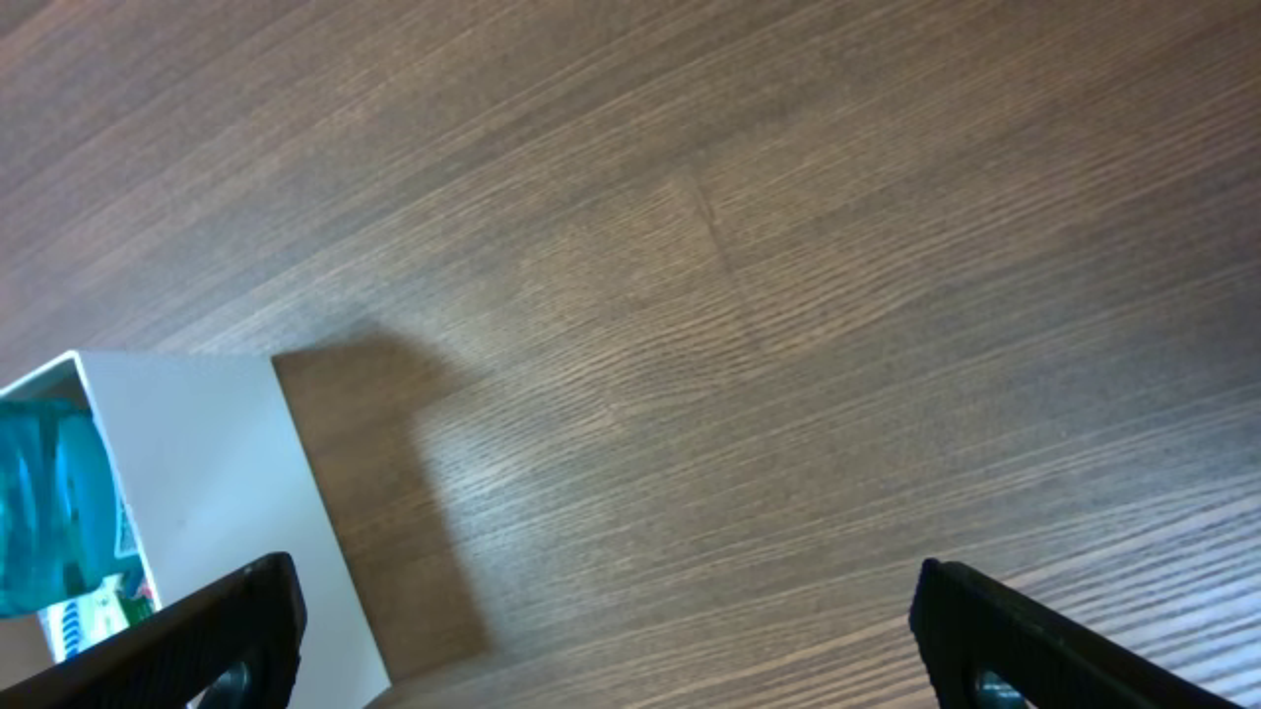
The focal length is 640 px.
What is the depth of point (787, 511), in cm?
28.4
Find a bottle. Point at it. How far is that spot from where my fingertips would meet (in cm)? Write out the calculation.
Where the fingertips would meet: at (623, 586), depth ≈ 9.5 cm
Bottle: at (67, 544), depth ≈ 23.0 cm
Ahead = object depth - fingertip depth = 23.0 - 9.5 = 13.5 cm
Right of the fingertips ≈ -20.2 cm
Down from the fingertips ≈ 3.5 cm
Distance = √(ahead² + right² + down²) = √(13.5² + (-20.2)² + 3.5²) = 24.5 cm
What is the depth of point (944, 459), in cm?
27.0
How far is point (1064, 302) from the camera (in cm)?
26.3
